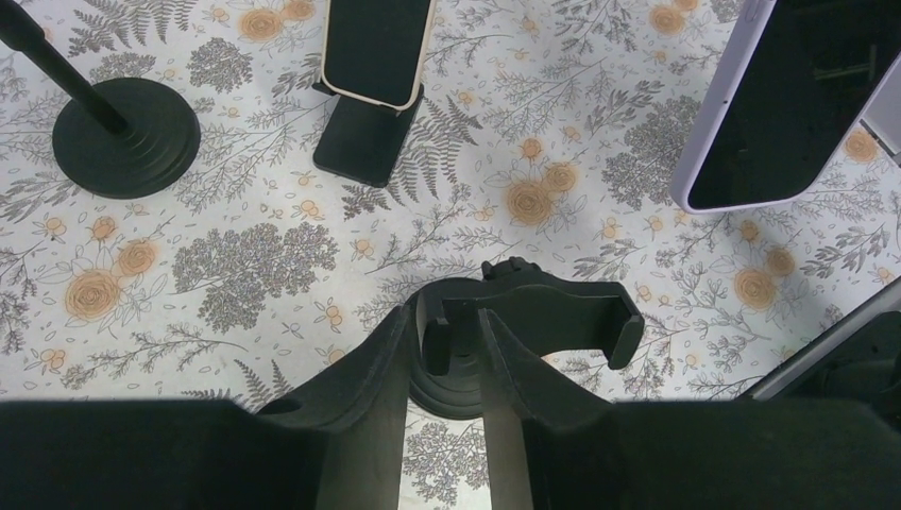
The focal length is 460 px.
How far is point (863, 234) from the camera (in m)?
0.442
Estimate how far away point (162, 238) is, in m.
0.374
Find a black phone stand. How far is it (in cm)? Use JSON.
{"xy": [367, 128], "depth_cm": 41.3}
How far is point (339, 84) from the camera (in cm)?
34.9
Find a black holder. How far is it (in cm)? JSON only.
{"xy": [126, 130], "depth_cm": 37.7}
